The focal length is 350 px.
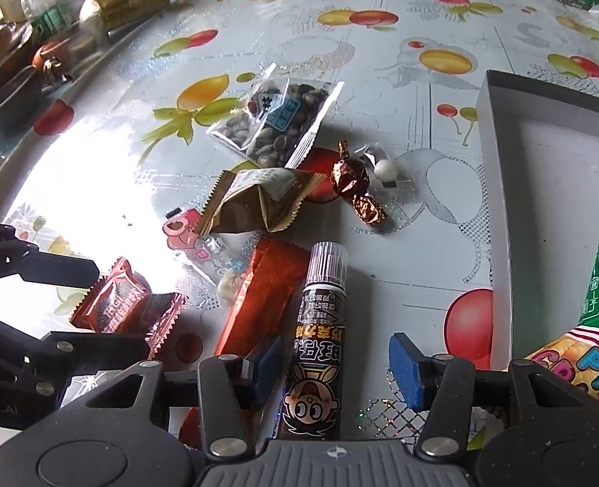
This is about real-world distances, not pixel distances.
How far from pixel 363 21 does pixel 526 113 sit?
0.246 m

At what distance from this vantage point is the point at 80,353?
4.96 inches

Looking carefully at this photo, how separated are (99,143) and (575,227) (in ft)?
1.373

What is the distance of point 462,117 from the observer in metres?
0.256

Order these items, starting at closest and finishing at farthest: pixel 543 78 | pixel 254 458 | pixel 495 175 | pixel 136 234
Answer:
pixel 254 458
pixel 495 175
pixel 136 234
pixel 543 78

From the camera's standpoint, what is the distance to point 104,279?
7.65 inches

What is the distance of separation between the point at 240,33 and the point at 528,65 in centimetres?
35.1

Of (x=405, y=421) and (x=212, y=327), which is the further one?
(x=212, y=327)

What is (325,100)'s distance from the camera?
0.790ft

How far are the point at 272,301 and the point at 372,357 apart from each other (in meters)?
0.059

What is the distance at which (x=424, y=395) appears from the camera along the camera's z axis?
88mm

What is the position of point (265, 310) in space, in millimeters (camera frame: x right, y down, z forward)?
(-18, 34, 181)

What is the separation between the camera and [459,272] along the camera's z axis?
186mm

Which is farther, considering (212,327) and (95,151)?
(95,151)

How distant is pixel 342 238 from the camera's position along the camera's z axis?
0.210 meters

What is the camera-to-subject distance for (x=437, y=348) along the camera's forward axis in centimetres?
16.5

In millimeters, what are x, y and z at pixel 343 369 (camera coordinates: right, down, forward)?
(21, 62, 168)

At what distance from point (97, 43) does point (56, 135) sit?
18.6cm

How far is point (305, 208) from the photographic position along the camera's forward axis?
0.227m

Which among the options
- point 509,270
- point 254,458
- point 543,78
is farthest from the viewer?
point 543,78

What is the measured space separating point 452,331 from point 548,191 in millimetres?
126

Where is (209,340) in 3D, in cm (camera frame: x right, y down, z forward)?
(-5.0, 5.3, 18.8)

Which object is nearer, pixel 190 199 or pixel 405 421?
pixel 405 421
